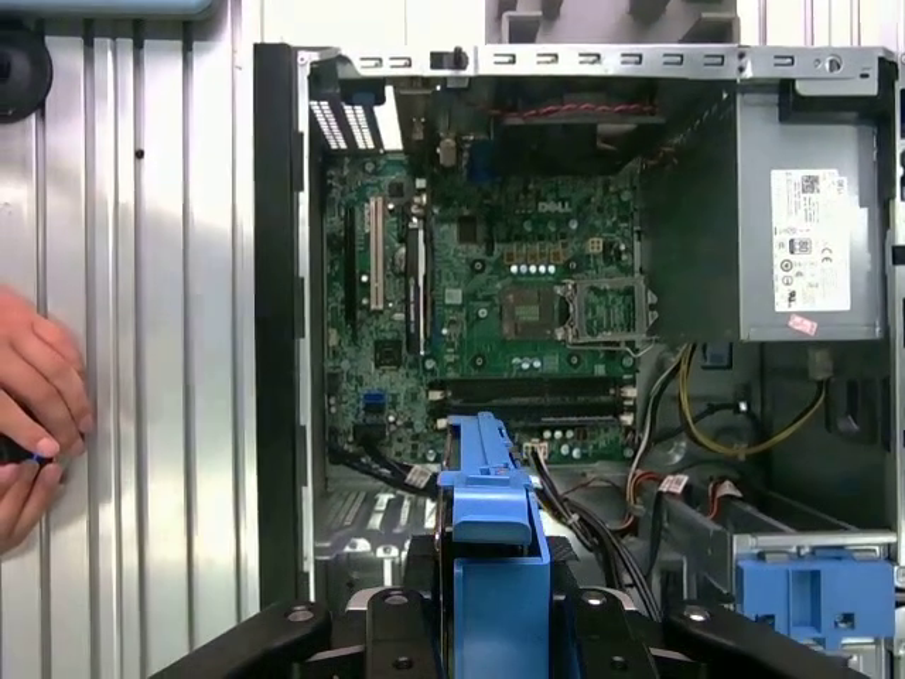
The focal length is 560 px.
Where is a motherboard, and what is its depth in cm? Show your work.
Location: (488, 296)
Edges: (327, 309), (645, 309)
Span in pixels = 645 - 327 = 318 px
Actual span ≈ 24.7 cm
Depth = focal length × actual span / span in pixels = 560 × 24.7 / 318 = 43.5 cm
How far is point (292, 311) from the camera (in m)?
0.286
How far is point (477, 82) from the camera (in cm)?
29.6
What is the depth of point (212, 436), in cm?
45.8
